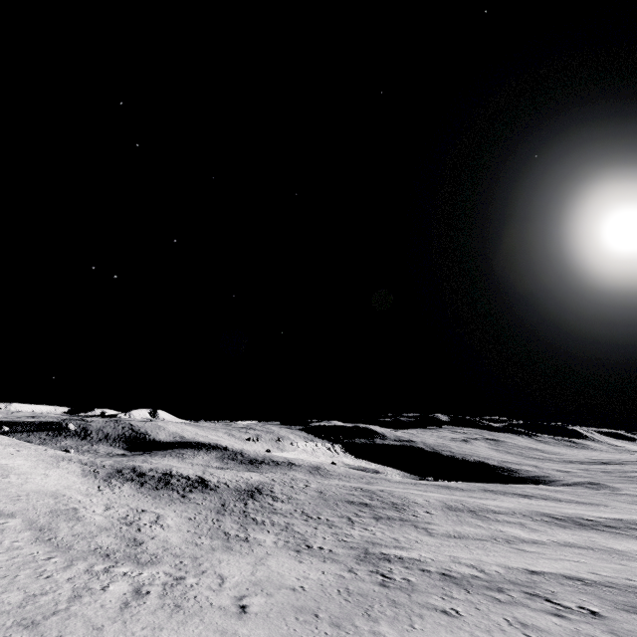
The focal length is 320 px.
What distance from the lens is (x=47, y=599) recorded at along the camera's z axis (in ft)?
41.2

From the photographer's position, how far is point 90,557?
762 inches

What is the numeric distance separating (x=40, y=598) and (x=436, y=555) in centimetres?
2228

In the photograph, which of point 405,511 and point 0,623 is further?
point 405,511

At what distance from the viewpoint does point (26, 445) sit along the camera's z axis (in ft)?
183

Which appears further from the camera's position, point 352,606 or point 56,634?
point 352,606

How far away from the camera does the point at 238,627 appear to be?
36.4 feet

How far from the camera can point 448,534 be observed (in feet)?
98.3

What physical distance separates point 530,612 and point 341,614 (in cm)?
779

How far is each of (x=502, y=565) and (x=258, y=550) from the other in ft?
53.2

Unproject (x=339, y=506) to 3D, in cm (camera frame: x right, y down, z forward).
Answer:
(273, 2393, 4062)

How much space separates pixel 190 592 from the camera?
47.5ft

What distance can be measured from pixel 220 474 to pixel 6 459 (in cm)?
2875

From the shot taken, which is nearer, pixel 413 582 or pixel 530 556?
pixel 413 582

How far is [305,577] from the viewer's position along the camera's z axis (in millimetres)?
17000

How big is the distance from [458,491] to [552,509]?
30373 mm

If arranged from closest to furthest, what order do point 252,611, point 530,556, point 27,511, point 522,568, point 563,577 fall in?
point 252,611 → point 563,577 → point 522,568 → point 530,556 → point 27,511

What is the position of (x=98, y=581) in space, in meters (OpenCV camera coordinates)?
(-10.54, 12.59, 15.23)

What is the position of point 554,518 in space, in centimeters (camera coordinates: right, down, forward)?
(2971, 2508, 4003)

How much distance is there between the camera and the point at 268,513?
35.3 m

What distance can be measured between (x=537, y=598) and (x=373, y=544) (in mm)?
13184

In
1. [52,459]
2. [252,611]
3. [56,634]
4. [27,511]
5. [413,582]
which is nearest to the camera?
[56,634]

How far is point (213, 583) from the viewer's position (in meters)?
15.8
